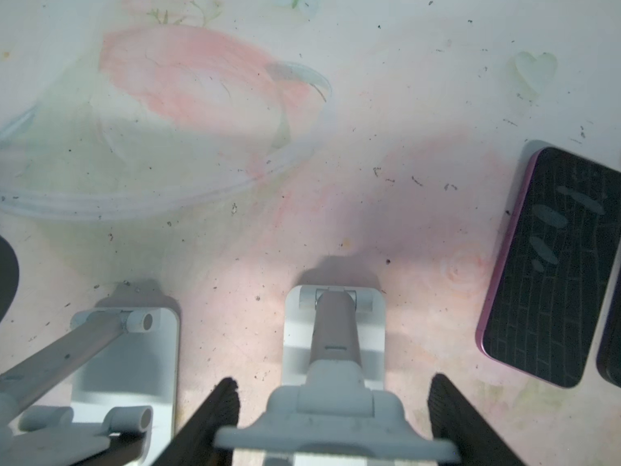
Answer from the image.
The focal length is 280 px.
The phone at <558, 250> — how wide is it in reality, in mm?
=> About 74 mm, judging by the image.
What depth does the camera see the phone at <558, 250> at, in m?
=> That's 0.192 m.
